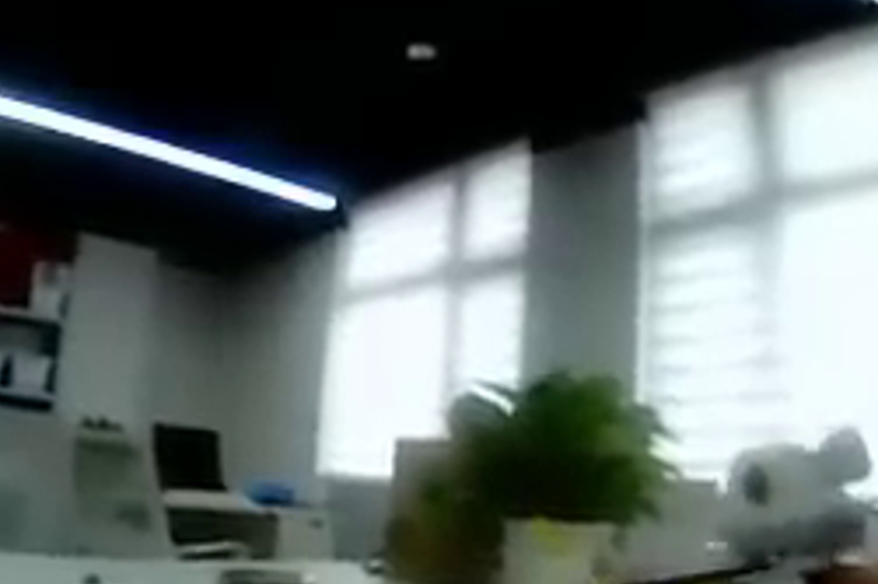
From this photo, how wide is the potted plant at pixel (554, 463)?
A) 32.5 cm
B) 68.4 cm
A
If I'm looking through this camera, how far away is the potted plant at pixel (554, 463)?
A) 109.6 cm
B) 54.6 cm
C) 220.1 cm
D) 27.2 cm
A
